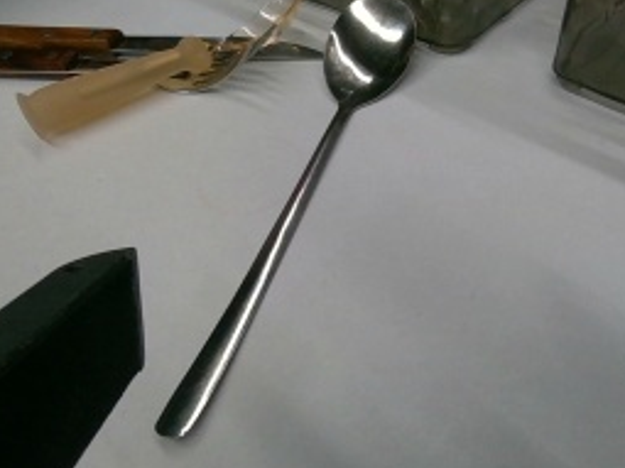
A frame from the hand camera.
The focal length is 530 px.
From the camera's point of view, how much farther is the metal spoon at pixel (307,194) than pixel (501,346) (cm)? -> 4.6 centimetres.
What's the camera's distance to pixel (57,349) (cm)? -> 7.3 centimetres.
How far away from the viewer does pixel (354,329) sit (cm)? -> 14.6 centimetres.
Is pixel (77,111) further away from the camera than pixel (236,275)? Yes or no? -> Yes.
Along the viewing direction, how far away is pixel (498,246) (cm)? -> 15.5 centimetres.
